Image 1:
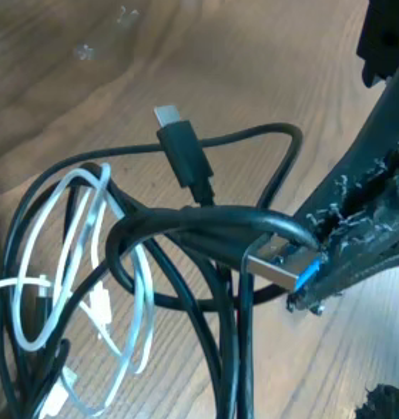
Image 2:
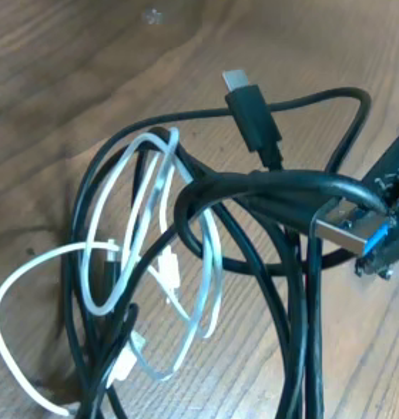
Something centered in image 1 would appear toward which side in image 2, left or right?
right

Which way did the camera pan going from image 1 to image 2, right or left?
left

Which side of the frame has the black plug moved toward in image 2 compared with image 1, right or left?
right

